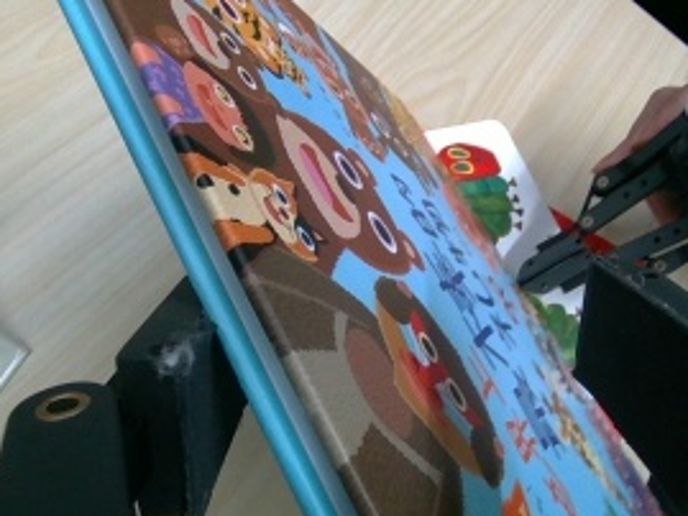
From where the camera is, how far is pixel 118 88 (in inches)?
2.87

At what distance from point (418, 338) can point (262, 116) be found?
0.050m

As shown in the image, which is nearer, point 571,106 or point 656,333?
point 656,333

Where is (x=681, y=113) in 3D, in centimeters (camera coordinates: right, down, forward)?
(16.6, -7.1, 26.2)

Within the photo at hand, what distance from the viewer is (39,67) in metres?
0.310

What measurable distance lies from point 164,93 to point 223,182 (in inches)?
0.56

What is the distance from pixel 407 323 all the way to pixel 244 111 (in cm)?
4.8

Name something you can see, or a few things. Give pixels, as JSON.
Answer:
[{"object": "blue-edged book", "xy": [341, 205]}]

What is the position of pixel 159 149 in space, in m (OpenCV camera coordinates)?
(-0.023, -0.014, 0.072)

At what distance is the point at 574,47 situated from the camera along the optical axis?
0.438 meters

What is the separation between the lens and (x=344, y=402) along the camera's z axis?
2.66 inches

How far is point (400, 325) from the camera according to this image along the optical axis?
97 mm

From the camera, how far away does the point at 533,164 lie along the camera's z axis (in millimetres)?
379

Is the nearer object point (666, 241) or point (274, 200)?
point (274, 200)

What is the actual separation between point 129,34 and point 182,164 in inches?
0.83

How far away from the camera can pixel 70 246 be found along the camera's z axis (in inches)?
10.96

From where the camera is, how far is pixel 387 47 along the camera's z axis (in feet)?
1.260

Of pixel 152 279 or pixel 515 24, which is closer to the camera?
pixel 152 279
